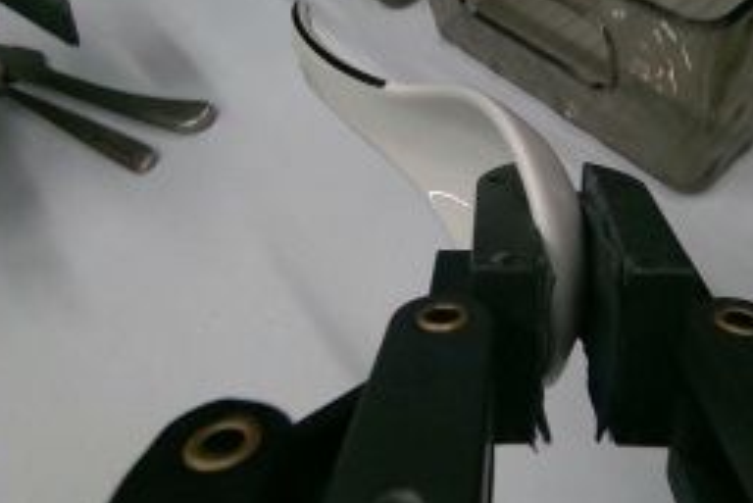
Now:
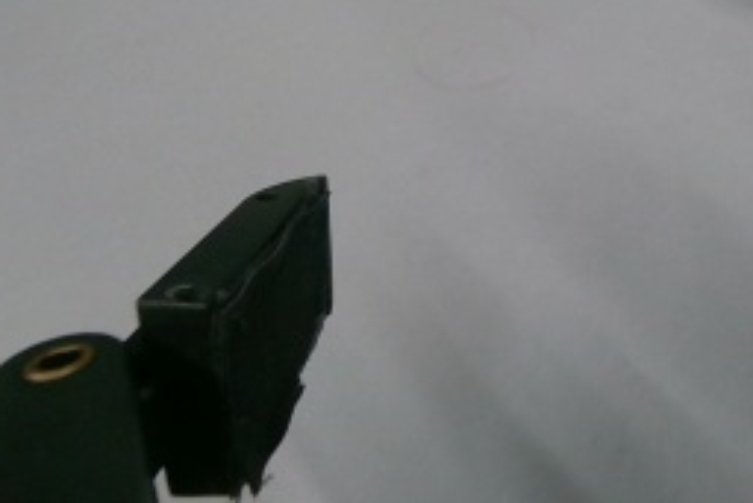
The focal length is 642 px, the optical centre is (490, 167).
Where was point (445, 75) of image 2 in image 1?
hidden
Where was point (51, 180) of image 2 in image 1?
[27, 491]
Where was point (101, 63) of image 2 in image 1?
[80, 332]
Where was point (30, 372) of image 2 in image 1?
on the gripper
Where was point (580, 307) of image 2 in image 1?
out of view
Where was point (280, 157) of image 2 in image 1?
hidden
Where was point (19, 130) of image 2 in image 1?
[0, 419]
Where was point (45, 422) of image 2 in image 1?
on the gripper
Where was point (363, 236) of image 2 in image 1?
out of view
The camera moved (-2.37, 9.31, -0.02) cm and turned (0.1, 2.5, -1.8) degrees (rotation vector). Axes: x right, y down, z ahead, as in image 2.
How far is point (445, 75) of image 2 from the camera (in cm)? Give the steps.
In image 1: hidden, so can't triangulate
Depth ~ 19.8 cm
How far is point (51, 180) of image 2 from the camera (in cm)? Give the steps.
In image 1: (27, 491)
Lens distortion: small
With the camera's turn undone = (27, 491) rotated by (-0.1, -2.5, 1.8) degrees = (-28, 488)
Shift in y = 488 - 180 = 308 px
Pixels from centre = 488 - 167 = 321 px
Depth = (focal length * move down - pixels from centre * move ahead) / shift = (642 * 9.31 - 321 * (-0.02)) / 308 = (5977.02 - (-6.42)) / 308 = 5983.44 / 308 = 19.4 cm
